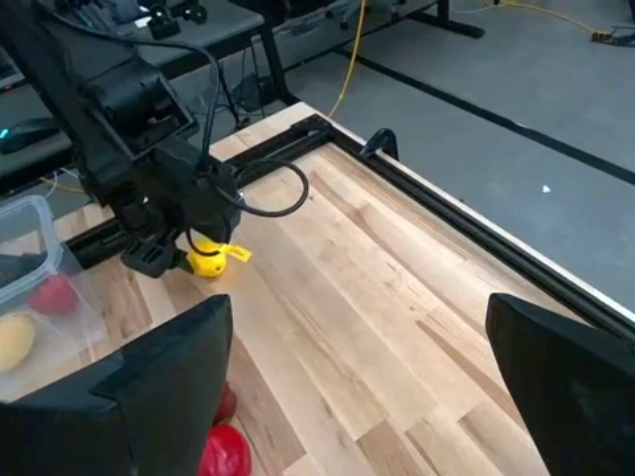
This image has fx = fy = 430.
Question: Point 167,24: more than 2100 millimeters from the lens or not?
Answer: no

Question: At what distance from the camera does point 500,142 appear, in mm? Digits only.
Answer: 2259

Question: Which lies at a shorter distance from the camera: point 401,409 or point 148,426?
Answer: point 148,426

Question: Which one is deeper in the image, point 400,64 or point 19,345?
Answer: point 400,64

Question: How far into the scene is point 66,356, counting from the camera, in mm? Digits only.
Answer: 567

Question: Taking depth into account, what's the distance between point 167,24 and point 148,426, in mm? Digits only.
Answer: 1140

